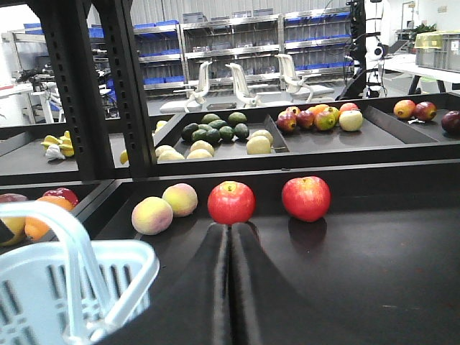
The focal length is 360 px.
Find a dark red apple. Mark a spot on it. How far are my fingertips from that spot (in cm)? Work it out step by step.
Where the fingertips would meet: pixel (228, 250), depth ≈ 12.0 cm
Dark red apple: pixel (425, 109), depth ≈ 133.0 cm
Forward = object depth - fingertip depth = 133.0 - 12.0 = 121.0 cm
Right of the fingertips ≈ 73.4 cm
Down from the fingertips ≈ -22.4 cm
Straight-line distance = √(forward² + right² + down²) = √(121.0² + 73.4² + (-22.4)²) = 143.3 cm
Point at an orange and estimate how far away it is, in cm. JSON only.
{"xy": [36, 229], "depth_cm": 72.3}
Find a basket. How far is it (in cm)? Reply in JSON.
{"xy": [70, 290], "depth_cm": 26.5}
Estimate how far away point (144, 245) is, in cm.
39.9
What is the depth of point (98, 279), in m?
0.28
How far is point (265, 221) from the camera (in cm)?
75.1
